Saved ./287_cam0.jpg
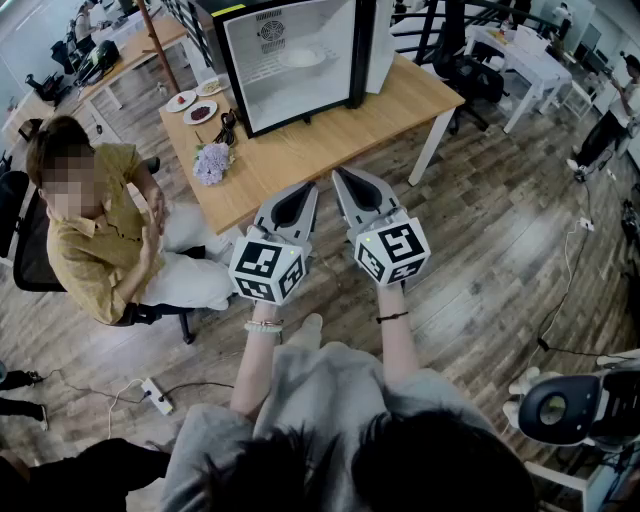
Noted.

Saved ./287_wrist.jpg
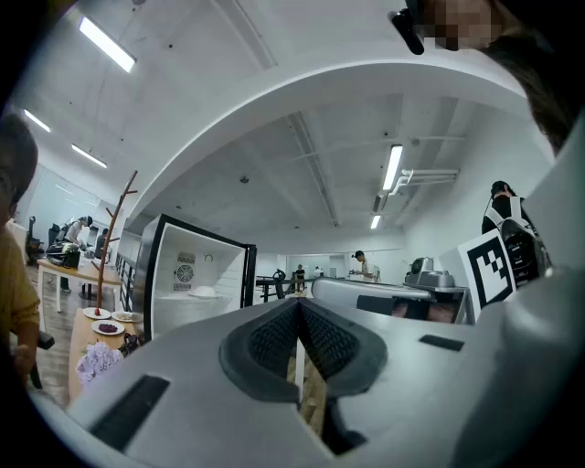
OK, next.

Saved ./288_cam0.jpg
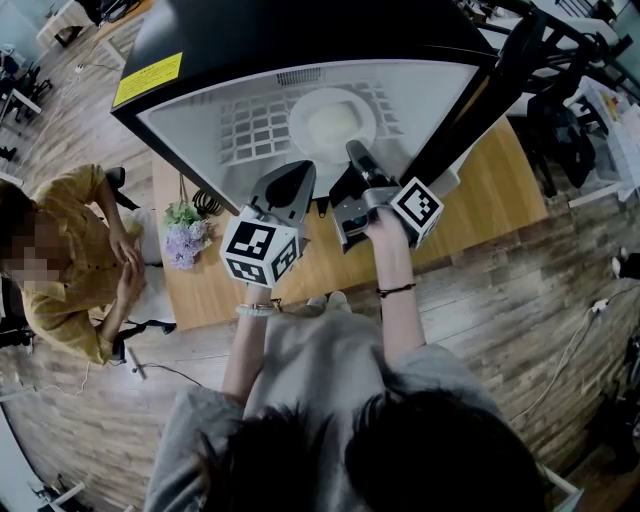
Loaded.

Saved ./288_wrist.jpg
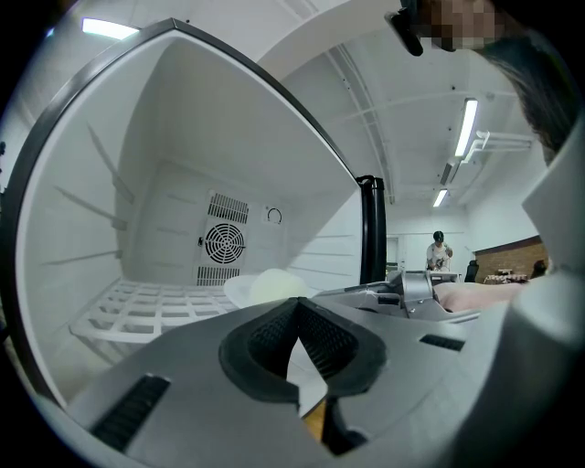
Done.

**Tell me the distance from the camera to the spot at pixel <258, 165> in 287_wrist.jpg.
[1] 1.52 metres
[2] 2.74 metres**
2

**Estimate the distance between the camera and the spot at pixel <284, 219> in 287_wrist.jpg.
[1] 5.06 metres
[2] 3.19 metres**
1

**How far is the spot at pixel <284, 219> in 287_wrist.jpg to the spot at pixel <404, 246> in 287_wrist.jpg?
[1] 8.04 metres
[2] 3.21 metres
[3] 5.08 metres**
3

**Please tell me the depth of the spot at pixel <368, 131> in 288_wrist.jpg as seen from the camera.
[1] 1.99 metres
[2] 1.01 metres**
1

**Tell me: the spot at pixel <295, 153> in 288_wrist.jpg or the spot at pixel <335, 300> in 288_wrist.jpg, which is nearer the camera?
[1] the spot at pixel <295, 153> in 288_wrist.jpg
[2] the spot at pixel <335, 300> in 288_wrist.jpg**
2

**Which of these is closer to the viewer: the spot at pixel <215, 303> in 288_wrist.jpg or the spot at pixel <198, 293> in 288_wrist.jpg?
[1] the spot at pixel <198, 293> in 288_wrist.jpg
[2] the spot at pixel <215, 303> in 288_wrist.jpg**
2

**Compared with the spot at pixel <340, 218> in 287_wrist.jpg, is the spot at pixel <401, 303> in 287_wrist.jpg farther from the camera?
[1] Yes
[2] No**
2

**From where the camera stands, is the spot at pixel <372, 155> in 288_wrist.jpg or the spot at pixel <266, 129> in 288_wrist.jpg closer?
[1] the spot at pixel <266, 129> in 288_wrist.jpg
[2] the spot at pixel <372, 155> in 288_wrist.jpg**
1

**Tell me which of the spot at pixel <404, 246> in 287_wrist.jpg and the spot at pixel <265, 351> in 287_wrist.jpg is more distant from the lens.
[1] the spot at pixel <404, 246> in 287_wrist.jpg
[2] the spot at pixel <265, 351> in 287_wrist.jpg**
1

